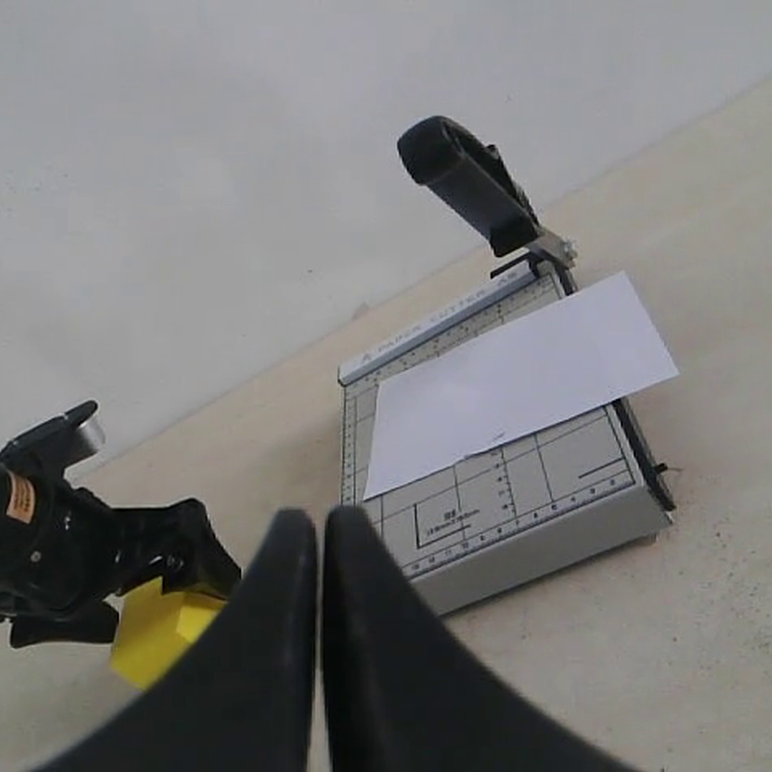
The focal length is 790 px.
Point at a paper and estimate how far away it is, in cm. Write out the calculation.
Pixel: (584, 353)
Opposite edges: (372, 438), (652, 322)
Size in the image = √((652 - 372)² + (438 - 322)²) = 303 px
Real size ≈ 18.6 cm
Distance from the camera = focal length · real size / size in the image = 790 · 18.6 / 303 = 48.5 cm
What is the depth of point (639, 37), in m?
0.594
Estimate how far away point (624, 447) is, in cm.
39.1
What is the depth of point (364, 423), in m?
0.545
